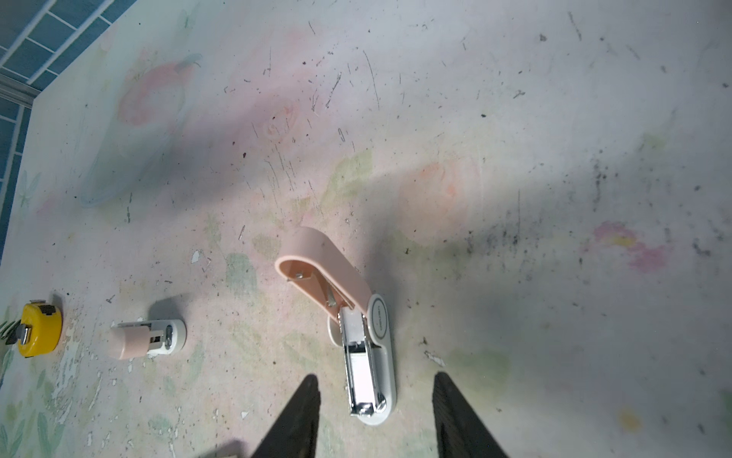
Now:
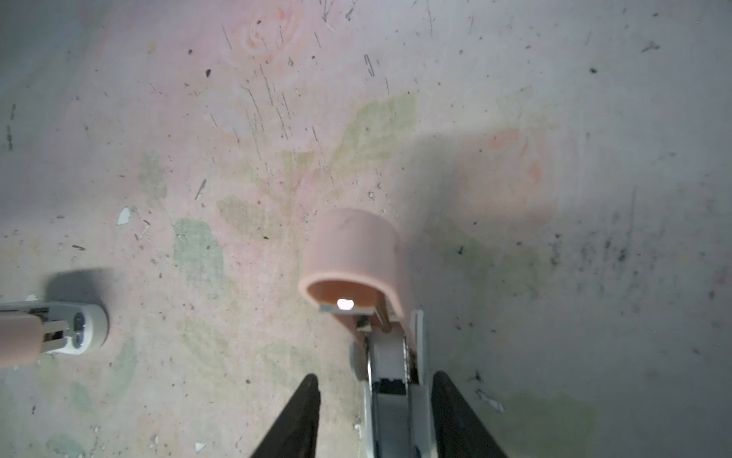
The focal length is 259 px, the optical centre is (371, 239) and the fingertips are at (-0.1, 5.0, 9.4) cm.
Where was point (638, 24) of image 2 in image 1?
[509, 80]
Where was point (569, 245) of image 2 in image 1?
[479, 238]
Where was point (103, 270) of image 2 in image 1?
[183, 295]
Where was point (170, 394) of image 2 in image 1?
[225, 377]
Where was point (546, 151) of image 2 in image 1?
[457, 174]
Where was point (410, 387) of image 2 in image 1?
[372, 348]
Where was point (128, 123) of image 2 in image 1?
[197, 194]
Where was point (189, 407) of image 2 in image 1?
[237, 386]
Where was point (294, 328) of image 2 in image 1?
[302, 320]
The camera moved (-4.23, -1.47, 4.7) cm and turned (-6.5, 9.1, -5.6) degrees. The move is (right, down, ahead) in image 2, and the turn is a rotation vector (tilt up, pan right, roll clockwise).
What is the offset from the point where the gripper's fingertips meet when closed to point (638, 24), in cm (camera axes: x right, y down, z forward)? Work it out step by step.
Match in image 1: (509, 80)
Lens distortion: small
With the camera's turn undone = (509, 80) rotated by (6.5, -9.1, 5.6) degrees = (484, 63)
Disparity in x = 484 − 638 = -154 px
Pixels from centre = 484 − 371 = 113 px
Depth = (focal length × move right − pixels from centre × move ahead) ÷ disparity = (259 × (-4.23) − 113 × 4.7) ÷ (-154) = (-1095.57 − 531.1) ÷ (-154) = -1626.67 ÷ (-154) = 10.6 cm
Right of the camera ≈ 10.9 cm
Down from the camera ≈ -8.3 cm
From the fingertips = (right, down, depth) − fingertips = (10.9, -8.3, 10.6) − (-0.1, 5.0, 9.4) = (11.0, -13.3, 1.2) cm
Between the fingers? no
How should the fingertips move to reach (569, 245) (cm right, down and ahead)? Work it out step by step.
Match in image 1: (479, 238)
Lens distortion: small
With the camera's turn undone = (479, 238) rotated by (6.5, -9.1, 5.6) degrees = (435, 217)
Disparity in x = 435 − 569 = -134 px
Pixels from centre = 435 − 371 = 64 px
Depth = (focal length × move right − pixels from centre × move ahead) ÷ disparity = (259 × (-4.23) − 64 × 4.7) ÷ (-134) = (-1095.57 − 300.8) ÷ (-134) = -1396.37 ÷ (-134) = 10.4 cm
Right of the camera = (x − centre x) × depth ÷ focal length = (569 − 371) × 10.4 ÷ 259 = 8.0 cm
Down from the camera = (y − centre y) × depth ÷ focal length = (245 − 239) × 10.4 ÷ 259 = 0.2 cm
From the fingertips = (right, down, depth) − fingertips = (8.0, 0.2, 10.4) − (-0.1, 5.0, 9.4) = (8.1, -4.8, 1.0) cm
Between the fingers? no
